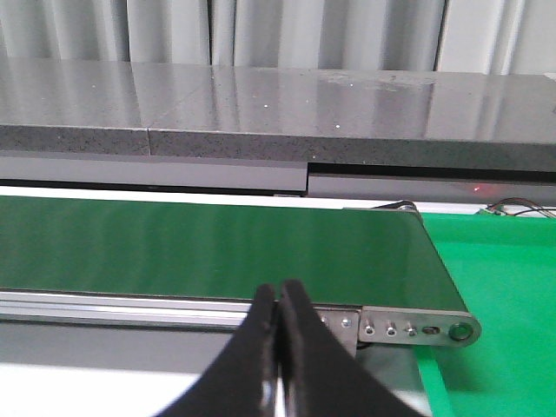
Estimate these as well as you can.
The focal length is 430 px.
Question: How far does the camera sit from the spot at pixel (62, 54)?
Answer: 120.1 cm.

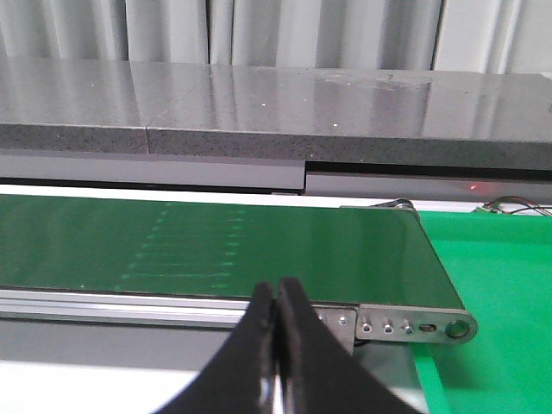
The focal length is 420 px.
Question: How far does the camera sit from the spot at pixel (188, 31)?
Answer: 115.7 cm.

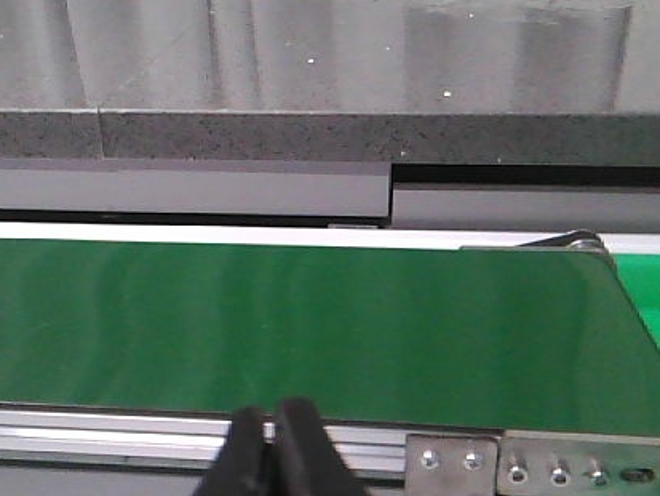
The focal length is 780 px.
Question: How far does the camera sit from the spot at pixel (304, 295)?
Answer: 38.9 cm.

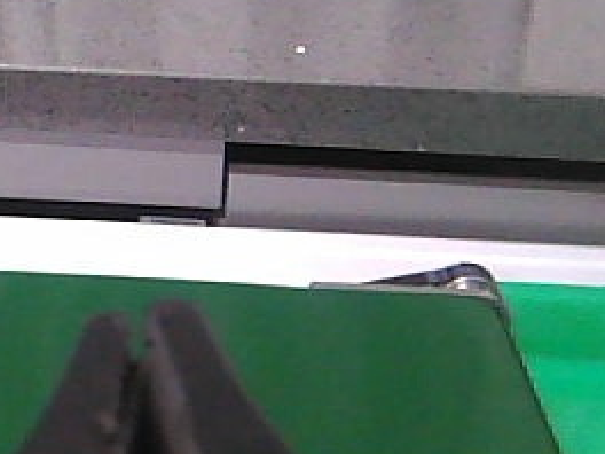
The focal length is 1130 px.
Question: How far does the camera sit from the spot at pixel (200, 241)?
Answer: 64.5 cm.

